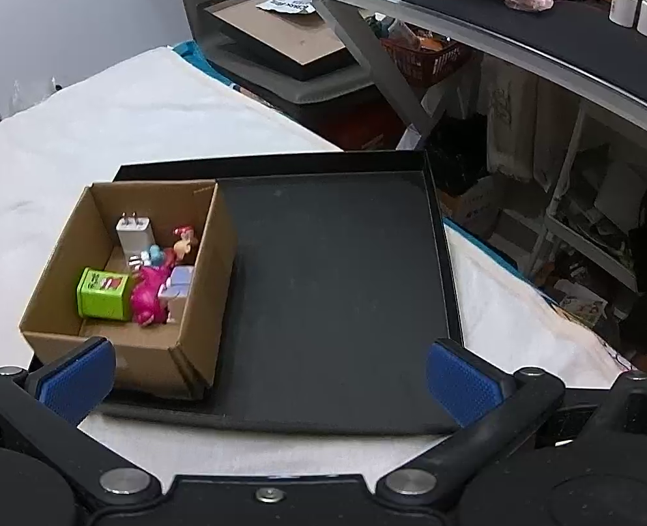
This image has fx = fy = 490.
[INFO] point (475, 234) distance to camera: 1110 mm
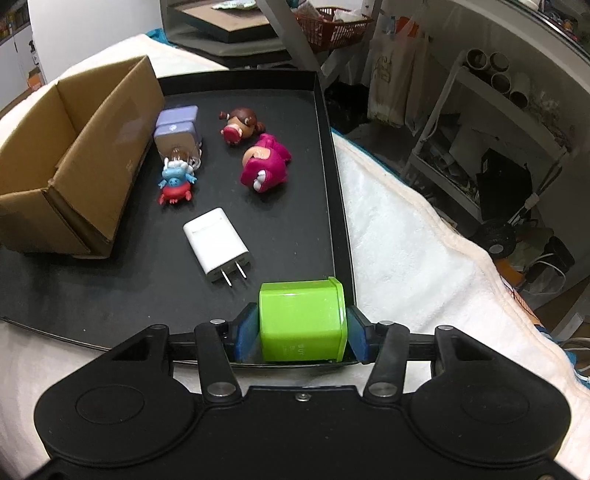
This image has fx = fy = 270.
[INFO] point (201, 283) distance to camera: 200 mm
